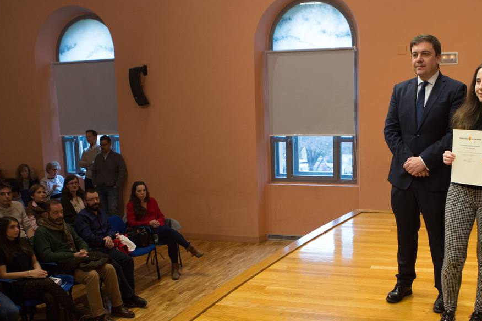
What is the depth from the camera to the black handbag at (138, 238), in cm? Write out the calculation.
Opposite edges: (126, 236), (152, 236)
True size parallel to the image plane: about 25.1 cm
Apparent size = 152 - 126 = 26 px
Focal length: about 550 px
Distance from the camera = focal length * true size / apparent size = 550 * 25.1 / 26 = 531.0 cm
